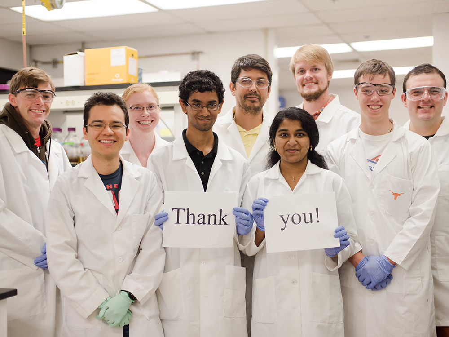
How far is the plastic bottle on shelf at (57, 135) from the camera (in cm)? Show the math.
Edge pixels: (60, 128), (60, 144)
Real span ≈ 17.0 cm
Apparent span = 144 - 128 = 16 px
Focal length ≈ 380 px
Distance = focal length × real span / apparent span = 380 × 17.0 / 16 = 403.8 cm
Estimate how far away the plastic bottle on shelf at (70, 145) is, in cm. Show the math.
Edge pixels: (72, 127), (71, 162)
Real span ≈ 34.9 cm
Apparent span = √((72 - 71)² + (162 - 127)²) = 35 px
Distance = focal length × real span / apparent span = 380 × 34.9 / 35 = 378.9 cm
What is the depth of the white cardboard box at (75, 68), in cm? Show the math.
Edge pixels: (73, 51), (74, 86)
Real span ≈ 33.8 cm
Apparent span = √((74 - 73)² + (86 - 51)²) = 35 px
Distance = focal length × real span / apparent span = 380 × 33.8 / 35 = 367.0 cm
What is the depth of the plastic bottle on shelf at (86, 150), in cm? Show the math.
Edge pixels: (83, 136), (83, 161)
Real span ≈ 24.7 cm
Apparent span = 161 - 136 = 25 px
Distance = focal length × real span / apparent span = 380 × 24.7 / 25 = 375.4 cm
